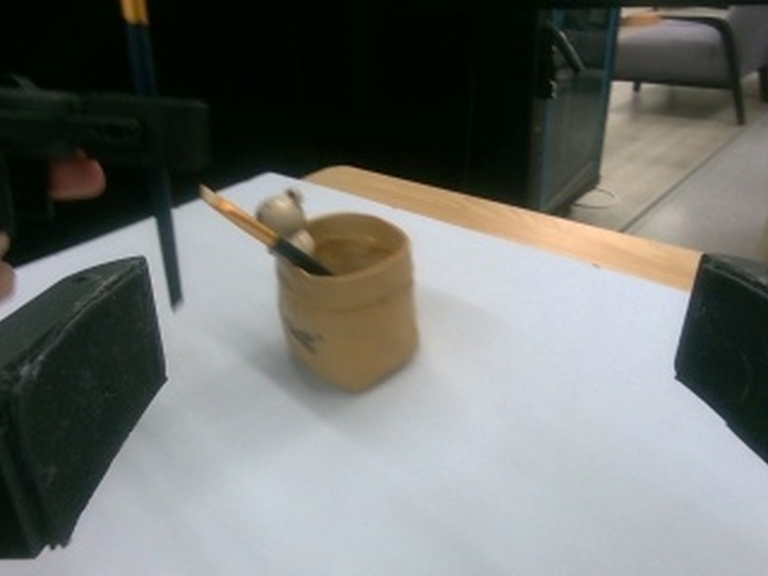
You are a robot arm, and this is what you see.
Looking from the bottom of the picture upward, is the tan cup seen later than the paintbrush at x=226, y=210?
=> no
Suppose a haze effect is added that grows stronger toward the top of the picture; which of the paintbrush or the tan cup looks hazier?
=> the paintbrush
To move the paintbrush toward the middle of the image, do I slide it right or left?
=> right
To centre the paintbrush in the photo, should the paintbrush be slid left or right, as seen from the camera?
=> right
